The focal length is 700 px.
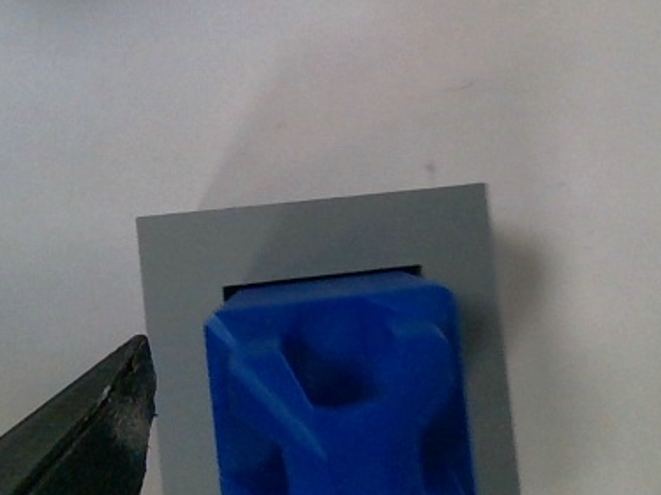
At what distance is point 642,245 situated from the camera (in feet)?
0.88

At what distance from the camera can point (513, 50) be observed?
26.6 centimetres

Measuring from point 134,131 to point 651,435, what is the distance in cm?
22.7

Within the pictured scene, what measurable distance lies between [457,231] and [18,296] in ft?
0.54

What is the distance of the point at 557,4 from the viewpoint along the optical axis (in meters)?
0.27

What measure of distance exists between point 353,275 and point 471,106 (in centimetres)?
11.9

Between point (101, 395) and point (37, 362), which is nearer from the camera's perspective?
point (101, 395)

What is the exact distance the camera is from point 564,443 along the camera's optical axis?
0.27 metres

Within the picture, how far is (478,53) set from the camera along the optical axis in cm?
26.6

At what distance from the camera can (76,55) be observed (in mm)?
260

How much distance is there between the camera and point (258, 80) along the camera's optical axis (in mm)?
262

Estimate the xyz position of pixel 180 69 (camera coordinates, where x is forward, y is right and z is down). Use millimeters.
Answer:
(261, -56, -67)

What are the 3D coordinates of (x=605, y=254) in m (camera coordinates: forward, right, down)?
(0.267, 0.107, 0.003)

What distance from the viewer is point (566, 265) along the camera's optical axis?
26.6 cm

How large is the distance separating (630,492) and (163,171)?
0.702 ft

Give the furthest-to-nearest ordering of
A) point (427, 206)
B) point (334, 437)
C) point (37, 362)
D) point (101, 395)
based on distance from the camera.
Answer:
point (37, 362), point (427, 206), point (334, 437), point (101, 395)

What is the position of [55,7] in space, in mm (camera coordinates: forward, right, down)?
(261, -102, -89)

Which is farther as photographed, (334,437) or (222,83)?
(222,83)

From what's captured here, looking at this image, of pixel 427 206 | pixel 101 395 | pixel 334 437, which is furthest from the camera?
pixel 427 206

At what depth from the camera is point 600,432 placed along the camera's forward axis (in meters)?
0.27

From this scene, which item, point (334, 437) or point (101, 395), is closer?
point (101, 395)

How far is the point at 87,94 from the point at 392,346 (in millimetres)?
190

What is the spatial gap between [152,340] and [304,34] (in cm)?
13.9
